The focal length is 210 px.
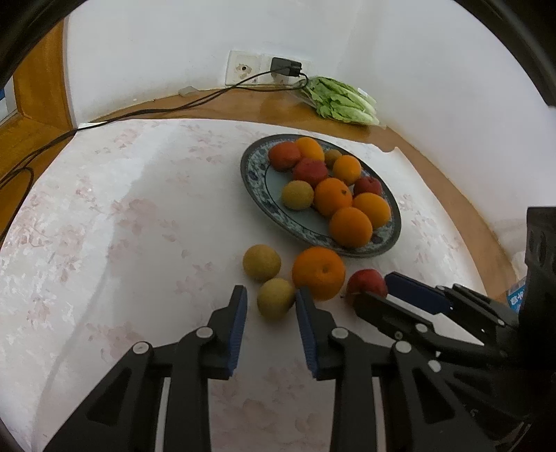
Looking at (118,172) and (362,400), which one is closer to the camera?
(362,400)

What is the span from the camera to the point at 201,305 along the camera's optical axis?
0.407 ft

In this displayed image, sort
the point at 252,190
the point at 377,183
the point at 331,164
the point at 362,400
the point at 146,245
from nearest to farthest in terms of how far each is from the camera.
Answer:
the point at 362,400
the point at 146,245
the point at 252,190
the point at 377,183
the point at 331,164

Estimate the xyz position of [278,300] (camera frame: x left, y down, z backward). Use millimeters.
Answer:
(-6, 36, -116)

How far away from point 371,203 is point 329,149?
11.5cm

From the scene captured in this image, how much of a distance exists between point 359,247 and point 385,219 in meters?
0.043

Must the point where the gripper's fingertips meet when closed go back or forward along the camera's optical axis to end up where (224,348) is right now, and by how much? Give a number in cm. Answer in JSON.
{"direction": "back", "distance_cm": 5.7}

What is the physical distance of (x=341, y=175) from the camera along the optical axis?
210 mm

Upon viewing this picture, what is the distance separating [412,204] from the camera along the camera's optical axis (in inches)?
9.94

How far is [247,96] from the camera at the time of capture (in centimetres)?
37.0

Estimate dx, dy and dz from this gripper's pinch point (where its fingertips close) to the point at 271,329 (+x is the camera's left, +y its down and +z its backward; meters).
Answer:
(-0.002, 0.023, 0.005)

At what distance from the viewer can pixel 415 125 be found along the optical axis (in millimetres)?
458

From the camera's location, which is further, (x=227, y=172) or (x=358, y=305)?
(x=227, y=172)

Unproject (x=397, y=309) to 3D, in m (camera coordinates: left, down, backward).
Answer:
(-0.073, 0.041, -0.100)

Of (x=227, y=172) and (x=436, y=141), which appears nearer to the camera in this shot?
(x=227, y=172)

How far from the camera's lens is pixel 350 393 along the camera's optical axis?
0.047 m

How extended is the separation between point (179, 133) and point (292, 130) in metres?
0.169

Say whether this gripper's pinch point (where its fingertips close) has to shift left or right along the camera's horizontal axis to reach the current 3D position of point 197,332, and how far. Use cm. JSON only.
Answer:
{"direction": "left", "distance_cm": 2.9}

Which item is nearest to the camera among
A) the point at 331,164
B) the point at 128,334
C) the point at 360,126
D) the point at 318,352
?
the point at 318,352

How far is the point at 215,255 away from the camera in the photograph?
0.483ft

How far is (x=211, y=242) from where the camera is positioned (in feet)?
0.499

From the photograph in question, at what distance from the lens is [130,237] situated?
0.137 metres

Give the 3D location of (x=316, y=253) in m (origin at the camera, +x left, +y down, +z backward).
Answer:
(-0.030, 0.011, -0.132)

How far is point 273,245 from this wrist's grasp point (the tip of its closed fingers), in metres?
0.043

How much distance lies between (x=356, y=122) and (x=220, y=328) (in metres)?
0.486

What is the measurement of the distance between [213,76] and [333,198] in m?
0.402

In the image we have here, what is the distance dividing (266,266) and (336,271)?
0.144 ft
